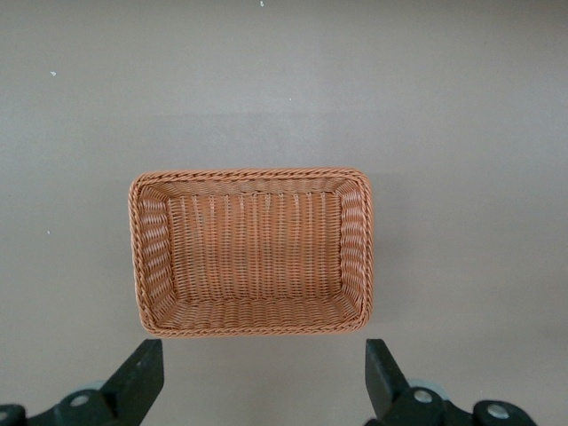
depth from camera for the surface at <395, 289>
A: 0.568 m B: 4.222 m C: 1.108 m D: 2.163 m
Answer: A
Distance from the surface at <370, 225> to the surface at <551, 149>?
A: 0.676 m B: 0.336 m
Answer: B
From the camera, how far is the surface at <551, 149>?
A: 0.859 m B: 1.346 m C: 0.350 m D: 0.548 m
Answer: D
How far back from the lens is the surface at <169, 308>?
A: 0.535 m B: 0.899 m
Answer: A
